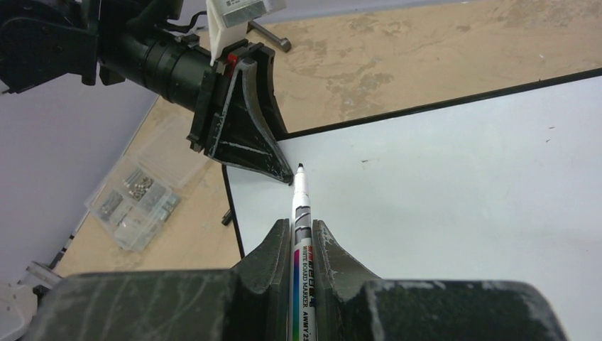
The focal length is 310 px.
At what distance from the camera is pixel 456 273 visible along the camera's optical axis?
254 mm

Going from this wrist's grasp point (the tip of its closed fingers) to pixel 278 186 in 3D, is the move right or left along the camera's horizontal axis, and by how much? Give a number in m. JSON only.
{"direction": "left", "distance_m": 0.027}

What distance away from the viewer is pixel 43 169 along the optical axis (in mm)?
658

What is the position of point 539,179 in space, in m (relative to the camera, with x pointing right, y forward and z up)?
(0.188, 0.247, -0.004)

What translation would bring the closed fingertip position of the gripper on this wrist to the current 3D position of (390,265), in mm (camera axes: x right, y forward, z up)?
(77, 127, -55)

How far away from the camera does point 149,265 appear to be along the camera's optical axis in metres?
0.556

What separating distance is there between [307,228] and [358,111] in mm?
442

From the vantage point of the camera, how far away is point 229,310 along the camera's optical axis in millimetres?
31

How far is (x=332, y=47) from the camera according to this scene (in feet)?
2.101

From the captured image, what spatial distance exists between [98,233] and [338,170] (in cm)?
60.1

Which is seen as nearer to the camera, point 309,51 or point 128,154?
point 309,51

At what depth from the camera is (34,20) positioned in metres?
0.212

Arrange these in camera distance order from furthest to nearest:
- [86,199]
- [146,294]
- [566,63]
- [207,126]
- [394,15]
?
[86,199], [394,15], [566,63], [207,126], [146,294]

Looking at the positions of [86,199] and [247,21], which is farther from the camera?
[86,199]

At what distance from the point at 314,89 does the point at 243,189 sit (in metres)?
0.336

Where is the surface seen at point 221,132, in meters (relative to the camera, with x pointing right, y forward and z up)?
(-0.078, 0.280, 0.039)

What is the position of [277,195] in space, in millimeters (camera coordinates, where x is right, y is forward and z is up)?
(-31, 321, -21)

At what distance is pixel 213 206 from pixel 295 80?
301 millimetres

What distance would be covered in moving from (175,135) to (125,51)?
45.7 cm

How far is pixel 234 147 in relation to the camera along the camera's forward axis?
0.977ft

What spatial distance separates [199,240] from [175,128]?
11.75 inches

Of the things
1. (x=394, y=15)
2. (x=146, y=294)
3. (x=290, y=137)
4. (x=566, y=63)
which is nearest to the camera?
(x=146, y=294)

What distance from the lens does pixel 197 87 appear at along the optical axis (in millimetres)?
264

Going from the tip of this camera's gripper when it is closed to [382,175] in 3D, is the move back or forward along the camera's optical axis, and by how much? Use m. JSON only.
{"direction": "forward", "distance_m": 0.139}

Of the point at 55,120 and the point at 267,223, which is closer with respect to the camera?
the point at 267,223

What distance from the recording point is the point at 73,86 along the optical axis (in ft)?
2.244

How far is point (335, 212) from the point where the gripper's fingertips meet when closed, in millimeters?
155
